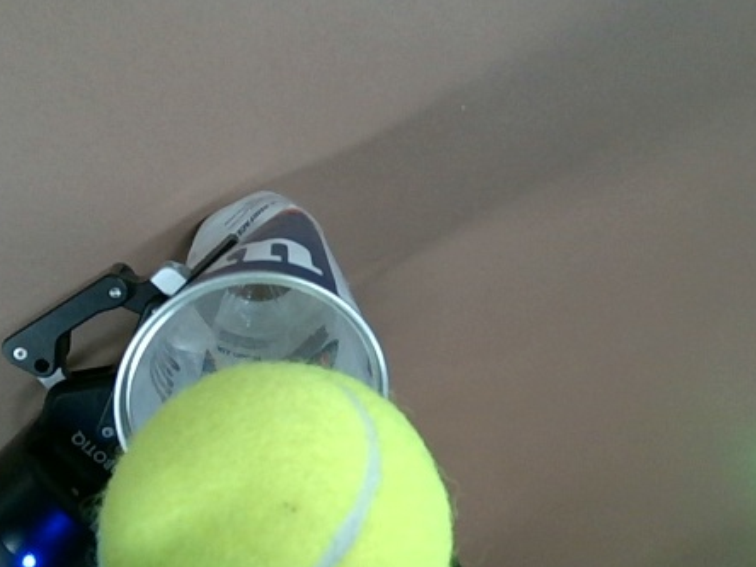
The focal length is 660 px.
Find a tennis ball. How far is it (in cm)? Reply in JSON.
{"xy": [278, 530], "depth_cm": 10.1}
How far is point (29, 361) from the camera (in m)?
0.297
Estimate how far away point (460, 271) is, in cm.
41.1
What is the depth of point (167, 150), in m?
0.353
